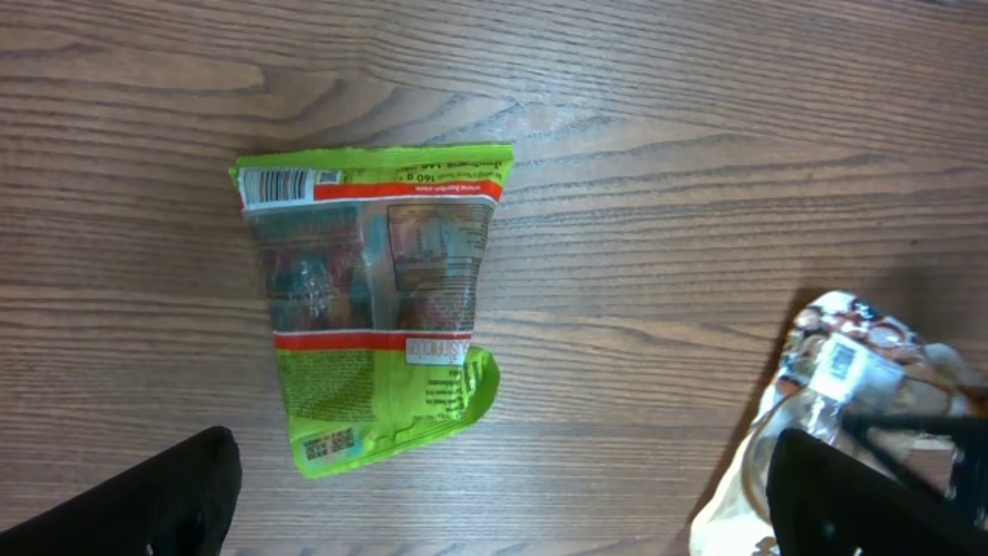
Does aligning the hand with the green packet at (368,218) involve moving right?
=> no
How far in front of the end effector tip, along its axis, is the green packet at (368,218)?
=> 0.162 m
